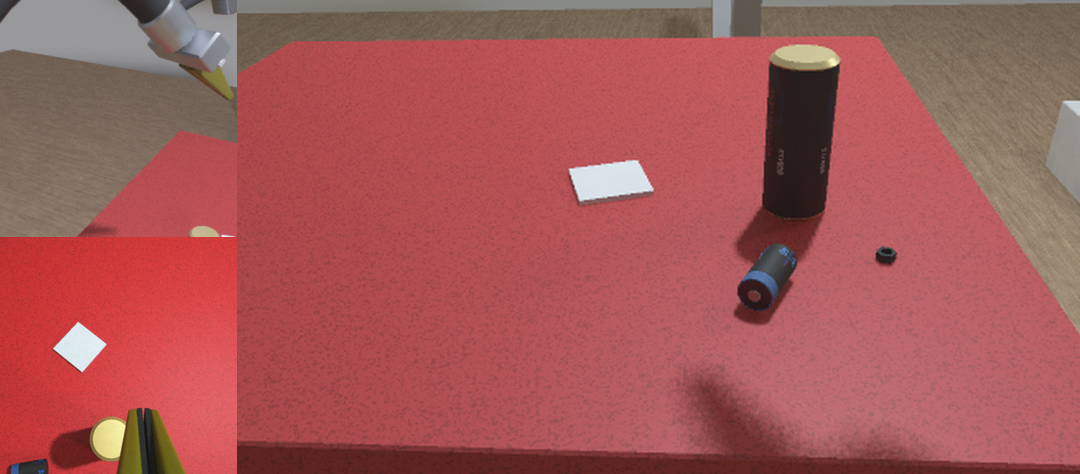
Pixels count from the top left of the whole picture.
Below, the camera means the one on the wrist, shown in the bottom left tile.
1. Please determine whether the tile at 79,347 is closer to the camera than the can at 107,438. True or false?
False.
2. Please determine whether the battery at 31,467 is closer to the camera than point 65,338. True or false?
True.
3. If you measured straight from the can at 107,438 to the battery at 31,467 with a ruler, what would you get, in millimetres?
The distance is about 160 millimetres.
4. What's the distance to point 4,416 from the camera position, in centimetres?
Around 48 centimetres.
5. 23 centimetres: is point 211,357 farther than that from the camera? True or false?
True.
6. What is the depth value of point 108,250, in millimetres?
About 587 millimetres.
